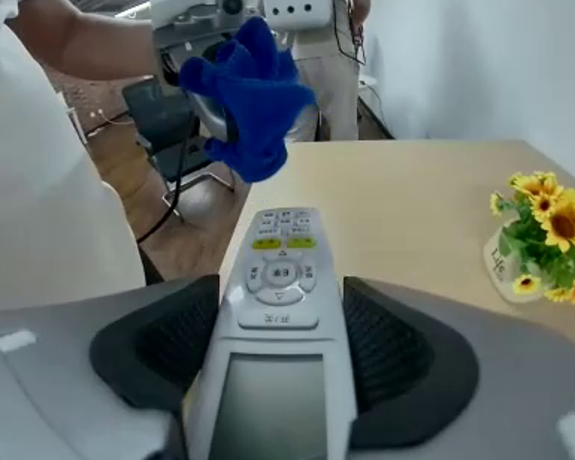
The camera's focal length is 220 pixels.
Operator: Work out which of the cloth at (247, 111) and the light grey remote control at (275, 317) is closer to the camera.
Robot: light grey remote control
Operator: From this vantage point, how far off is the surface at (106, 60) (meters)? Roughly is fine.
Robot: 0.19
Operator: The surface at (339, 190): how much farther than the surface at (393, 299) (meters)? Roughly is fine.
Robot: 0.41
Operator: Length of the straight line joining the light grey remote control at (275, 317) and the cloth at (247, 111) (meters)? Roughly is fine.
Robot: 0.12
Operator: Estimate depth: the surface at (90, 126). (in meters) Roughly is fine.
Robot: 3.18
